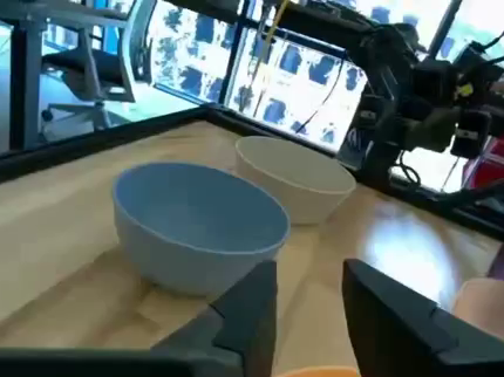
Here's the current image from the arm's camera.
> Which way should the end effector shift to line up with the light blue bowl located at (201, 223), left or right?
Left
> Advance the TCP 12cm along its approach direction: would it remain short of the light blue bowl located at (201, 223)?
Yes
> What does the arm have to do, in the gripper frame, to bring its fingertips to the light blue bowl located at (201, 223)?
7.8cm left, 8.7cm down, 27.0cm forward
